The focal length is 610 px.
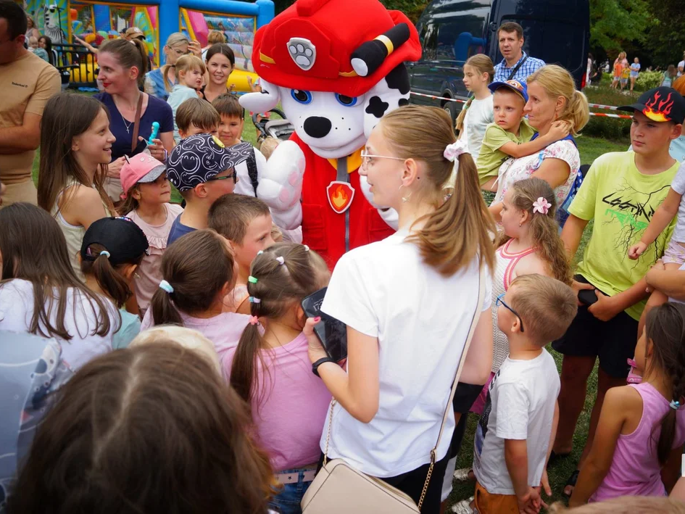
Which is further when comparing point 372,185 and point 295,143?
point 295,143

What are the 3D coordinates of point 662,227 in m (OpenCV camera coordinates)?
(1.45, -0.14, 2.70)

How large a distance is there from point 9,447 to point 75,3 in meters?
16.9

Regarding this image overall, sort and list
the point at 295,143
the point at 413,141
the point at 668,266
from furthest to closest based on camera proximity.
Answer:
the point at 295,143, the point at 668,266, the point at 413,141

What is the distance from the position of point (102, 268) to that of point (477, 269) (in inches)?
56.8

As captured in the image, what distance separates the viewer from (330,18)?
311cm

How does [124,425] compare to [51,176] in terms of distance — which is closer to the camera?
[124,425]

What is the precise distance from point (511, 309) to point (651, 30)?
1113 inches

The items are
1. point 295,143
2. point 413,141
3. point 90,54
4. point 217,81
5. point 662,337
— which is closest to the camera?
point 413,141

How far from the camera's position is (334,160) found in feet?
11.2

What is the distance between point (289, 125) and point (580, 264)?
423 centimetres

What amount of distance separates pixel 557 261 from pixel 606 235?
321 millimetres

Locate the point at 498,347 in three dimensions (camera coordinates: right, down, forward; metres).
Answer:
(0.71, 0.41, 2.77)

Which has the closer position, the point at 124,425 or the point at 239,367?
the point at 124,425

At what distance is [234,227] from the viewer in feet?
9.30

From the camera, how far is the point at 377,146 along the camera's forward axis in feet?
5.94

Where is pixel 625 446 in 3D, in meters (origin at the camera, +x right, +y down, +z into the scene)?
(1.07, 0.72, 2.25)

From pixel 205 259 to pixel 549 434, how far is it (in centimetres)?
149

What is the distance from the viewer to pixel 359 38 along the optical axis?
3.15m

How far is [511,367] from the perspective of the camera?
234 cm

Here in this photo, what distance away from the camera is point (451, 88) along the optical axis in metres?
11.0

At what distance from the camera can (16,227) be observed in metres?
2.08

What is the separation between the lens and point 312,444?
2.05 meters
